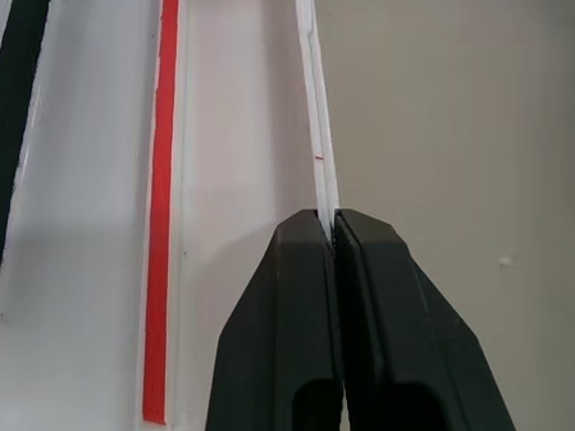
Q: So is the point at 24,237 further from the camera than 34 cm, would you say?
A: nope
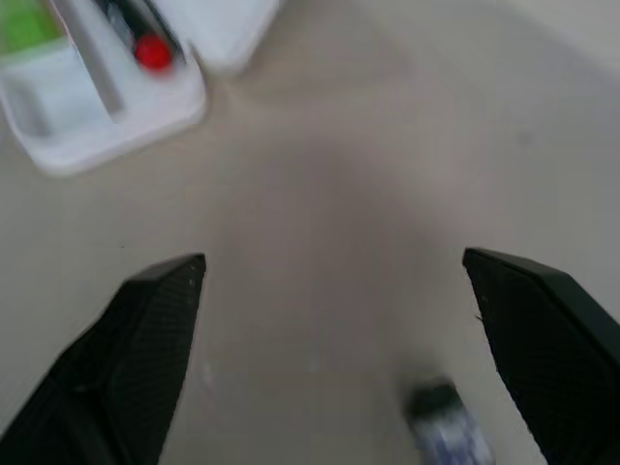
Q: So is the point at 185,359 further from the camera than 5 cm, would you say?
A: yep
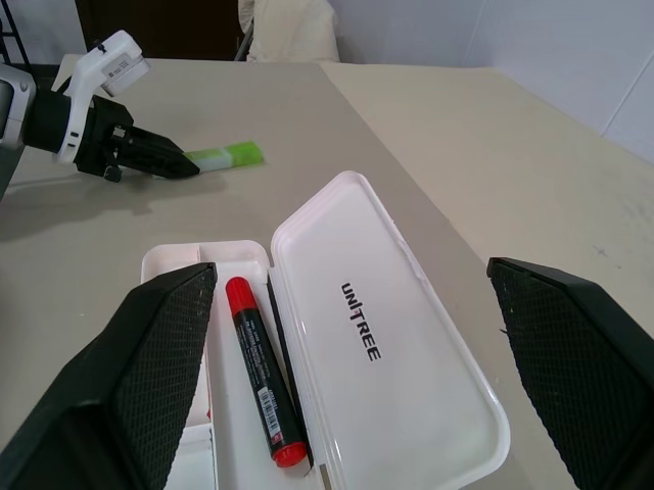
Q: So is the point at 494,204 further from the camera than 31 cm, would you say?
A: yep
